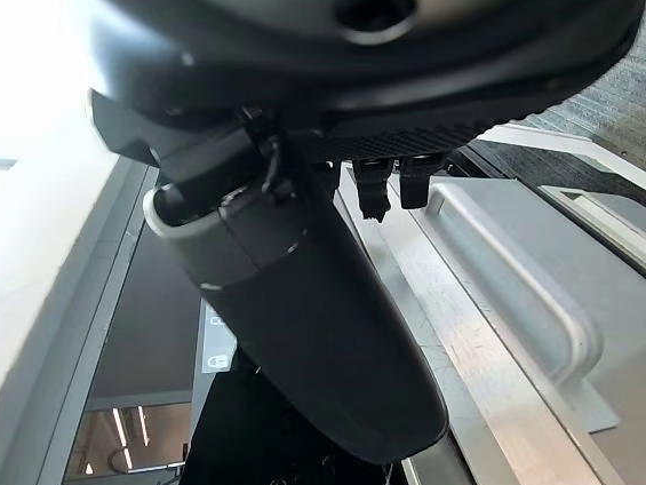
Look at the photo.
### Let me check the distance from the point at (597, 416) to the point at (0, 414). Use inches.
7.0

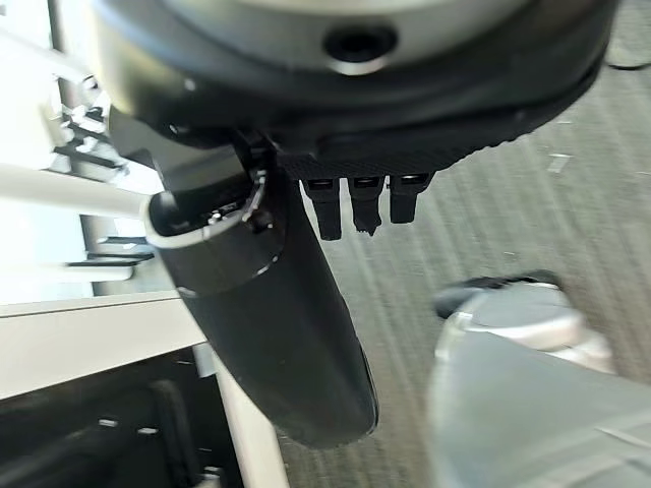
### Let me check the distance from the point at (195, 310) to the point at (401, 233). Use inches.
22.4

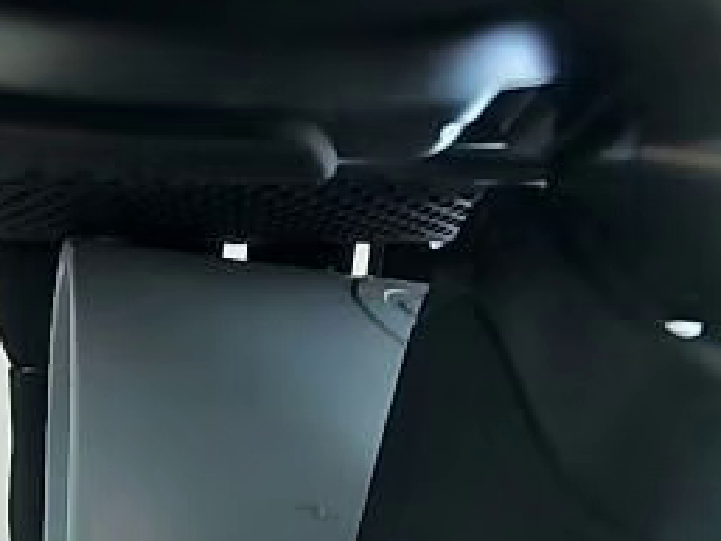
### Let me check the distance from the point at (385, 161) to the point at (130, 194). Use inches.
1.3

